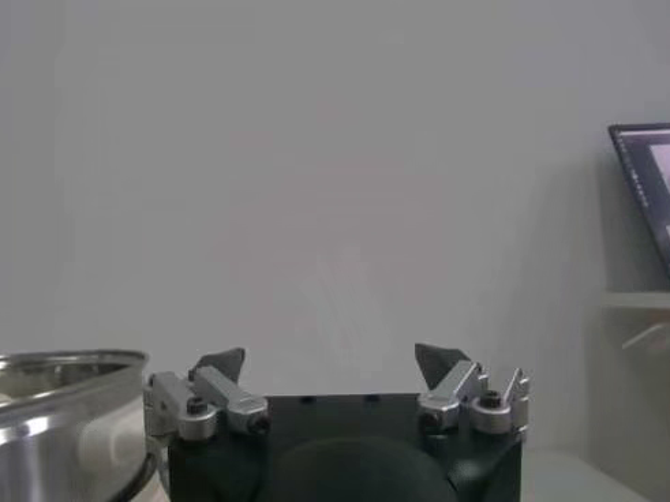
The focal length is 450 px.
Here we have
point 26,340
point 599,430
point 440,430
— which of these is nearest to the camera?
point 440,430

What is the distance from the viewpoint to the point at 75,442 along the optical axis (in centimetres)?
22.9

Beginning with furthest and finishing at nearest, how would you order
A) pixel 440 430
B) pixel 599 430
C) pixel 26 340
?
pixel 599 430
pixel 26 340
pixel 440 430

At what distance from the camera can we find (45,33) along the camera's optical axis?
647 mm

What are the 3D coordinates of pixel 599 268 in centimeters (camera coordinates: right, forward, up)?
(41.1, 70.9, -2.7)

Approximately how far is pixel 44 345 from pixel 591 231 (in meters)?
0.836

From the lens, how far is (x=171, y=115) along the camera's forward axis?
2.164 feet

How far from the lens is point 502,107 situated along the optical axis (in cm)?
71.6

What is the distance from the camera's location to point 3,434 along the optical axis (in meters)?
0.202

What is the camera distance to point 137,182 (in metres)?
0.648

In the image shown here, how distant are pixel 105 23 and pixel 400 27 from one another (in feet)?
1.463

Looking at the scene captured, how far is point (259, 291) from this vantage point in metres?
0.658

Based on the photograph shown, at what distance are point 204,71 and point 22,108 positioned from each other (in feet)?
0.876

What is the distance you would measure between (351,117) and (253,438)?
23.90 inches

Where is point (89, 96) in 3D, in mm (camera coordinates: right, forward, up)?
(-362, 648, 227)

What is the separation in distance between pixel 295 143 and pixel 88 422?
0.512 metres

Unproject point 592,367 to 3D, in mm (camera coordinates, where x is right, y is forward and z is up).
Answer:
(394, 694, -179)

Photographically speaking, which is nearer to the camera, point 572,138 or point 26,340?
point 26,340

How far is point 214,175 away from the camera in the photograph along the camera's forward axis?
662 millimetres

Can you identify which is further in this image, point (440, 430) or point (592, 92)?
point (592, 92)

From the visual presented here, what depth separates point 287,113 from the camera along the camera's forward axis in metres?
0.678

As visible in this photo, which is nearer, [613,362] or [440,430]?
[440,430]

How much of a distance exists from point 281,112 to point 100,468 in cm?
55.3
